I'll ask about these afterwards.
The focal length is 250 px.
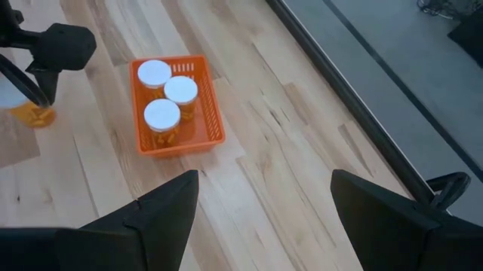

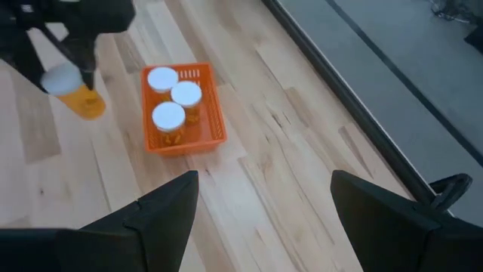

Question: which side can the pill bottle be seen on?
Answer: left

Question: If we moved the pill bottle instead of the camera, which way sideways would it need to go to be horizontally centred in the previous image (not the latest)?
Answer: right

